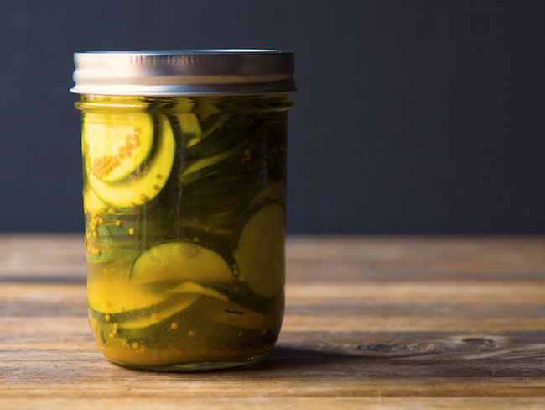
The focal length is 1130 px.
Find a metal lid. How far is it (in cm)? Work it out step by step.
Position in the image: (184, 72)
Opposite edges: (74, 74), (293, 70)
Span in pixels = sqrt((293 - 74)^2 + (74 - 70)^2) = 219 px
True span ≈ 8.6 cm
Depth = focal length * true span / span in pixels = 1130 * 8.6 / 219 = 44.4 cm
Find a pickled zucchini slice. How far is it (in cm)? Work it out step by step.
Position in the image: (180, 265)
Opposite edges: (133, 264), (230, 267)
Span in pixels = sqrt((230 - 133)^2 + (267 - 264)^2) = 97 px
True span ≈ 3.9 cm
Depth = focal length * true span / span in pixels = 1130 * 3.9 / 97 = 45.4 cm
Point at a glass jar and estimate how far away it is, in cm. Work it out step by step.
Position in the image: (185, 203)
Opposite edges: (183, 52), (185, 367)
Span in pixels = sqrt((185 - 183)^2 + (367 - 52)^2) = 315 px
True span ≈ 12.6 cm
Depth = focal length * true span / span in pixels = 1130 * 12.6 / 315 = 45.2 cm
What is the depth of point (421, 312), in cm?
56.5
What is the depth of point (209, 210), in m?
0.45
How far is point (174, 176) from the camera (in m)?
0.45
